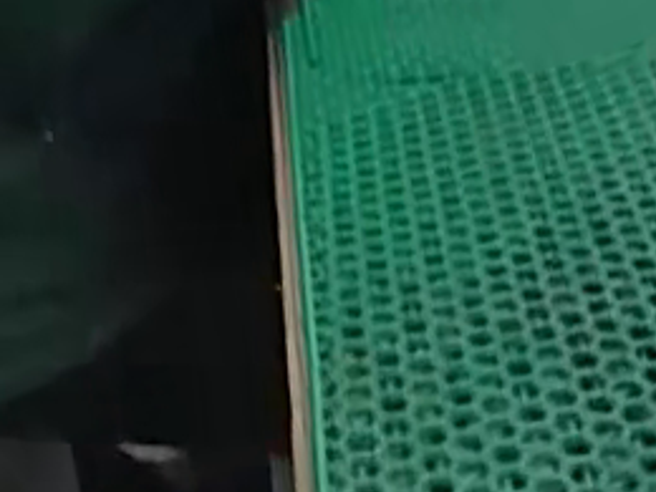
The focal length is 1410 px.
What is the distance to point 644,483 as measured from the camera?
0.40 metres

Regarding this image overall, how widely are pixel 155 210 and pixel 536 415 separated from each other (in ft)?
1.86

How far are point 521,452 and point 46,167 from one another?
0.45m

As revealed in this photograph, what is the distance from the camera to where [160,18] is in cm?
77.4

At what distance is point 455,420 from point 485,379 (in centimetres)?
2.2

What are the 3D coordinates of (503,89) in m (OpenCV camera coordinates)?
(0.077, -0.068, 0.616)

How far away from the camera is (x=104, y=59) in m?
0.82

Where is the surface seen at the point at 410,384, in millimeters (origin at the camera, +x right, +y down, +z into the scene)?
(26, 44, 446)

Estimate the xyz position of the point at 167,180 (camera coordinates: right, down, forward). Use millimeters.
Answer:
(-104, -43, 934)

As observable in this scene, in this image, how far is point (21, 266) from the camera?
0.83 metres

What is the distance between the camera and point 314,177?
1.884 ft

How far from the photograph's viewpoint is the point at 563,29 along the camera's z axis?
0.98 meters

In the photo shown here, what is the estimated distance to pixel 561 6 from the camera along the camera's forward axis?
3.127 ft

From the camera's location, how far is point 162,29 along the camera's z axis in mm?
785

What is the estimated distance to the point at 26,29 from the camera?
0.81 m
